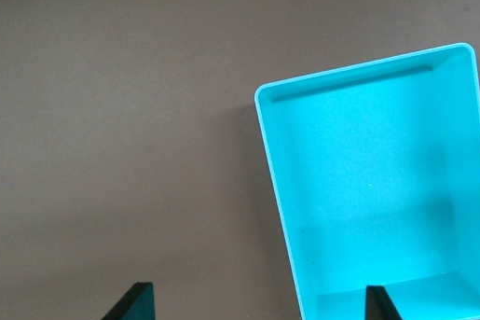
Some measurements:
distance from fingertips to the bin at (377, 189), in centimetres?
It's 37.2 cm.
